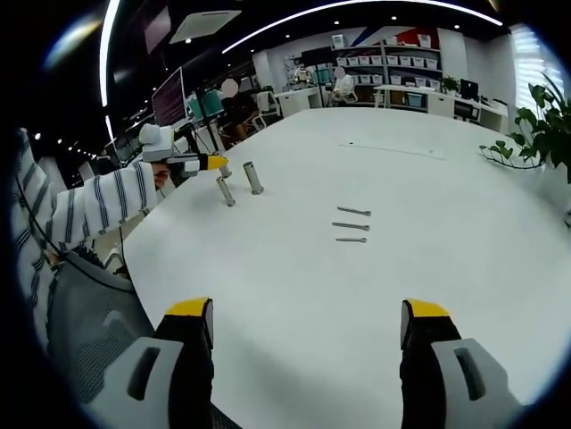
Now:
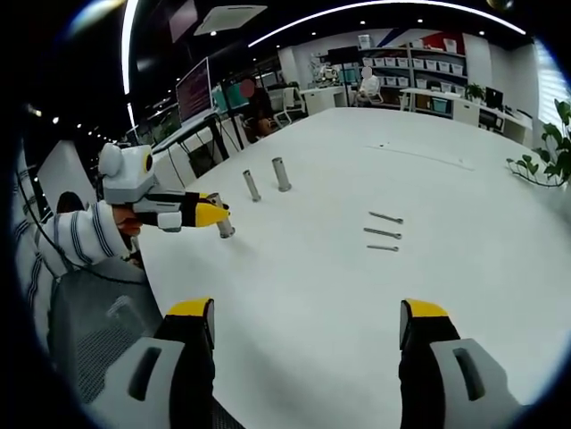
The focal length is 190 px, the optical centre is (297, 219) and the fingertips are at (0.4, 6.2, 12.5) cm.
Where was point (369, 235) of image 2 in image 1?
[337, 229]
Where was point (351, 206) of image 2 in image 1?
[320, 204]
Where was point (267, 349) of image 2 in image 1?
[261, 348]
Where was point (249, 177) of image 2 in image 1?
[222, 183]
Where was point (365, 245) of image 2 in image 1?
[334, 238]
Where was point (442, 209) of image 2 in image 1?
[411, 200]
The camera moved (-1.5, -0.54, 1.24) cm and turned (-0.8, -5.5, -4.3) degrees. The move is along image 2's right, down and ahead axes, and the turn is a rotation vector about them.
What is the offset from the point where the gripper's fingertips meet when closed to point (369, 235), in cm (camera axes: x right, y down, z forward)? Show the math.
Same point in image 1: (337, 229)
Lens distortion: too large to triangulate
Depth ≈ 23.5 cm
Right of the camera ≈ 9.3 cm
Down from the camera ≈ 2.2 cm
From the fingertips = (right, down, depth) − fingertips = (9.3, 2.2, 23.5) − (0.4, 6.2, 12.5) = (8.9, -4.0, 11.0) cm
Between the fingers? no
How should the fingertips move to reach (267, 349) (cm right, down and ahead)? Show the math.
Same point in image 1: (261, 348)
Lens distortion: too large to triangulate
Depth ≈ 15.4 cm
Right of the camera ≈ -3.0 cm
Down from the camera ≈ 12.8 cm
From the fingertips = (right, down, depth) − fingertips = (-3.0, 12.8, 15.4) − (0.4, 6.2, 12.5) = (-3.4, 6.6, 2.9) cm
Between the fingers? no
